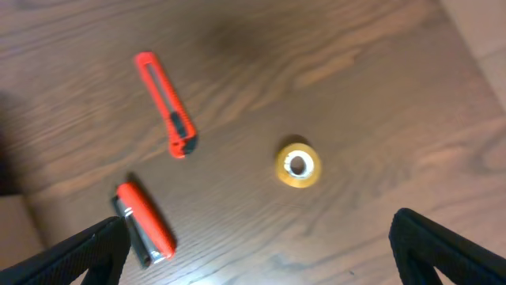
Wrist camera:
The tape roll at 301,178 is approximately 6 centimeters in width.
The depth of the tape roll at 301,178 is 32 centimeters.
